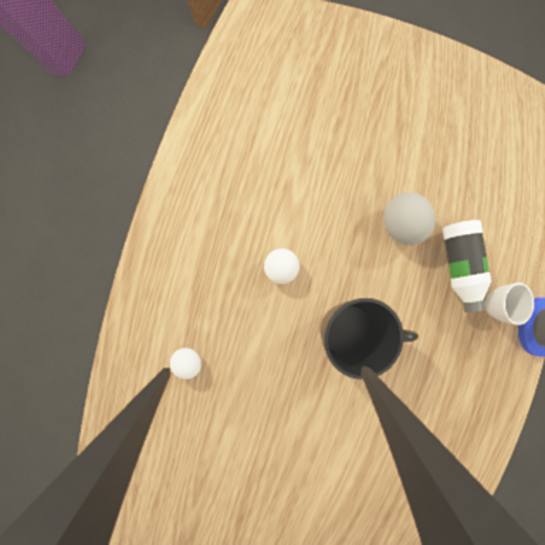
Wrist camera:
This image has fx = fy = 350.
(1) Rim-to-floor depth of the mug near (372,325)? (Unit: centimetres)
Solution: 10.2 centimetres.
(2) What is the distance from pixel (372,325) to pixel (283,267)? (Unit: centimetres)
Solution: 13.7 centimetres.
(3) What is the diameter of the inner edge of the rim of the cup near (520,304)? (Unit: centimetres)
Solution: 4.9 centimetres.
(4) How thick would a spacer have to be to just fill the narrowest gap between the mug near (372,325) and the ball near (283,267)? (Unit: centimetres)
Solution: 5.8 centimetres.
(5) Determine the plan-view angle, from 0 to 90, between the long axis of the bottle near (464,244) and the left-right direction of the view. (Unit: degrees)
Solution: 82 deg.
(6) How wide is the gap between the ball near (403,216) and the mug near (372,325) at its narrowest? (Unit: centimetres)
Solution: 8.9 centimetres.
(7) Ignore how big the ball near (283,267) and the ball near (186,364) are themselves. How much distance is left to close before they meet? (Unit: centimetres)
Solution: 13.2 centimetres.
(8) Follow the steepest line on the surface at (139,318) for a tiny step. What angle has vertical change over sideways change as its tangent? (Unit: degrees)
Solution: 0 deg.
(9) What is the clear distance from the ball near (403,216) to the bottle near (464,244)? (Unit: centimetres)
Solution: 1.9 centimetres.
